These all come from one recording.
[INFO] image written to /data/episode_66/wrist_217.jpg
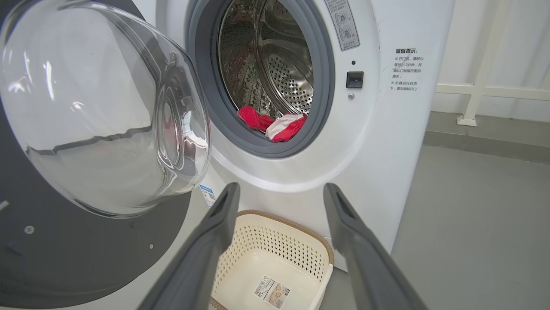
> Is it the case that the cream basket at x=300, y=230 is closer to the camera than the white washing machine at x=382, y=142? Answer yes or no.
no
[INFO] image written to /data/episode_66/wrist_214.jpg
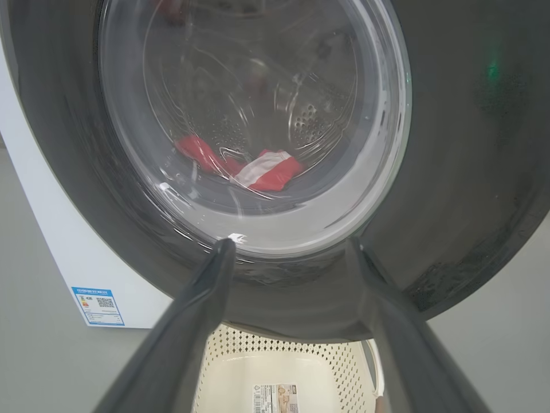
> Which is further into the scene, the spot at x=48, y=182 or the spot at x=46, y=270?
the spot at x=46, y=270
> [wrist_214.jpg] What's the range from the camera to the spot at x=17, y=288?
55.1 centimetres
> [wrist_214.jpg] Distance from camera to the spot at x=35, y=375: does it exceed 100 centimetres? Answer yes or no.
no
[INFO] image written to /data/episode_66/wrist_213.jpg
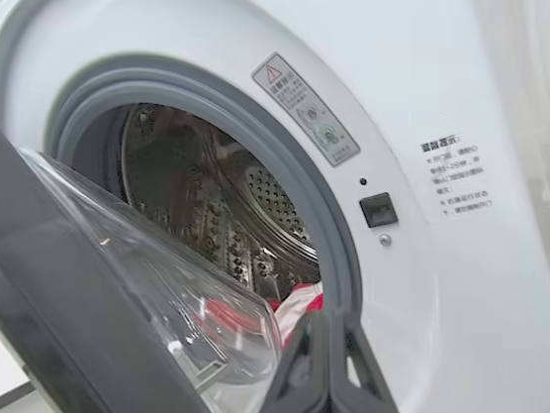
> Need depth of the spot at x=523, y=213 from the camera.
26.3 centimetres
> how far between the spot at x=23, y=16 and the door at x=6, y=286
32.5 centimetres
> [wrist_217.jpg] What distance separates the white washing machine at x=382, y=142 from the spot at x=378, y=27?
14.2 centimetres
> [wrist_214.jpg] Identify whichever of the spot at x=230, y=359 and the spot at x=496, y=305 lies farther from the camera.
the spot at x=496, y=305
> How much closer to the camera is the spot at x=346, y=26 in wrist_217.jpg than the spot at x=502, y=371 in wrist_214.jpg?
31.7 centimetres
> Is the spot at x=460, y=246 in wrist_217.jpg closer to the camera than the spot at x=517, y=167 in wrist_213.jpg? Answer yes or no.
no
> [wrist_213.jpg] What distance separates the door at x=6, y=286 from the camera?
15.3 centimetres
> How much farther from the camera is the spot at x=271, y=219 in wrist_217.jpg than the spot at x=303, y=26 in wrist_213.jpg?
25.9 centimetres
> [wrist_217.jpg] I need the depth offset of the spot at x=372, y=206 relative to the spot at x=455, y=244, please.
-19.7 centimetres
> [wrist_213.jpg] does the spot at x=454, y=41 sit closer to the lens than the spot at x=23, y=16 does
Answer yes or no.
yes
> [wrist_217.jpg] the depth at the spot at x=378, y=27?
23.1 centimetres
